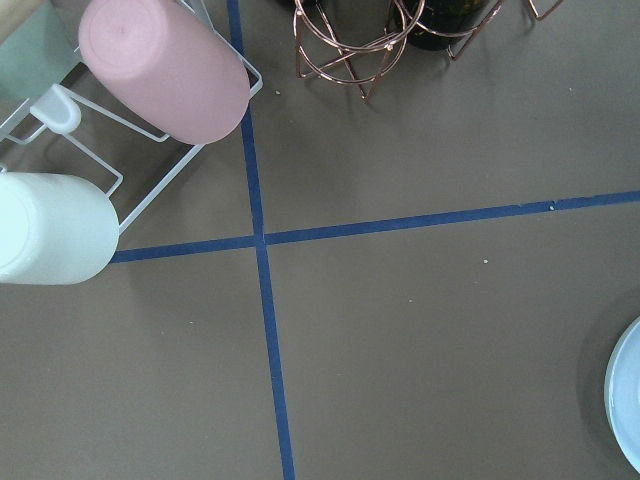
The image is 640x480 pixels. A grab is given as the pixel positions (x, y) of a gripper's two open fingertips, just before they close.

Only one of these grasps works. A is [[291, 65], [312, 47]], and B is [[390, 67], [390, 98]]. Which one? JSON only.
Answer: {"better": "A", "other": "slips"}

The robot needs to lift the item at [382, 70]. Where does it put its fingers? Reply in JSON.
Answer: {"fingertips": [[347, 69], [349, 99]]}

